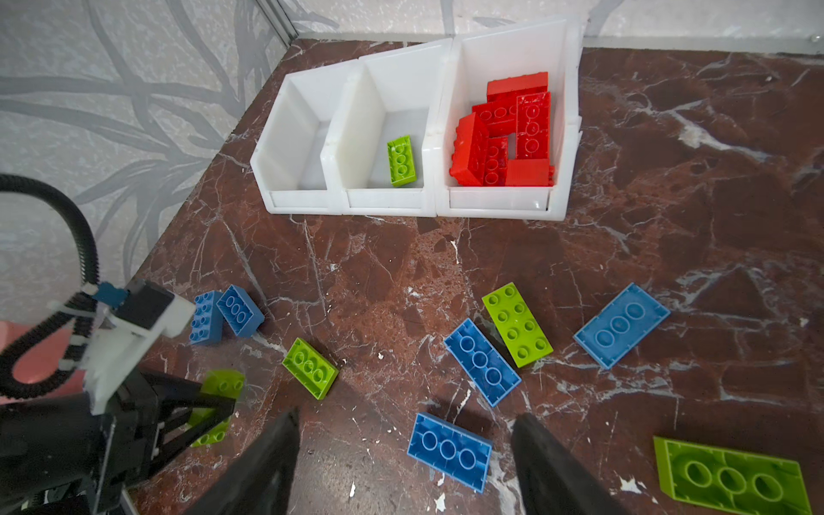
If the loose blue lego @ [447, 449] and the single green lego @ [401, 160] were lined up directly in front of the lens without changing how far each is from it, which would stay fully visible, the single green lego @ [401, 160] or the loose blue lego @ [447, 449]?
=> the loose blue lego
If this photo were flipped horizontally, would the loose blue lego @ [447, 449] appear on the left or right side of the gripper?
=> left
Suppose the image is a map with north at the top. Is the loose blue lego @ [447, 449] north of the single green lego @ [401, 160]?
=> no
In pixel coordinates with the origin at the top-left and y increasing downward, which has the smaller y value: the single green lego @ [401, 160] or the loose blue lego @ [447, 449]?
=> the single green lego
